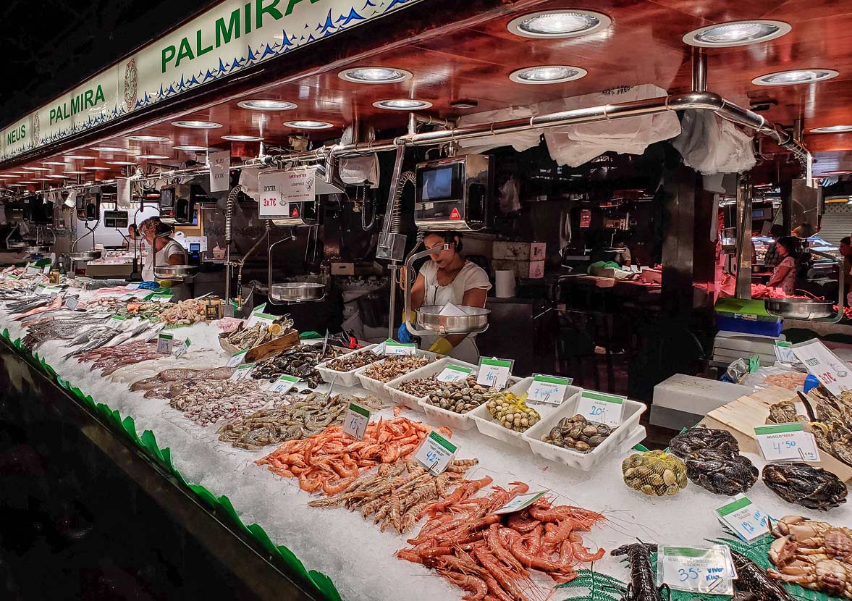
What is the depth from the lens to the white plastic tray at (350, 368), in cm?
312.3
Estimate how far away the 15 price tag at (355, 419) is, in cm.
235.2
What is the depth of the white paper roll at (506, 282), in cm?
607.4
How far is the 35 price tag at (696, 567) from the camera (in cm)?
141.2
